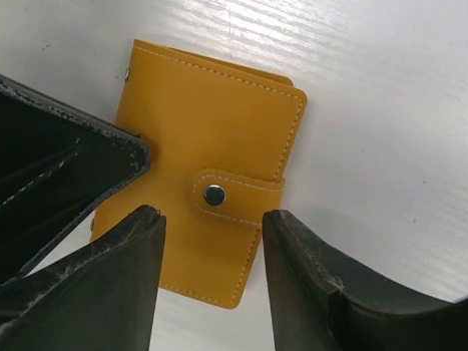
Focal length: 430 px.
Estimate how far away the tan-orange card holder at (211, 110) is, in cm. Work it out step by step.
Real size ≈ 10.6 cm
Edges: (165, 288), (223, 61)
Size in the image = √((223 − 165)² + (288 − 61)²) = 234 px
Distance from the camera = focal length × real size ÷ size in the image = 430 × 10.6 ÷ 234 = 19.5 cm
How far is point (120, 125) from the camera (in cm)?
19.1
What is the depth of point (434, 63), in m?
0.183
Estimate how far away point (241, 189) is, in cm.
18.4
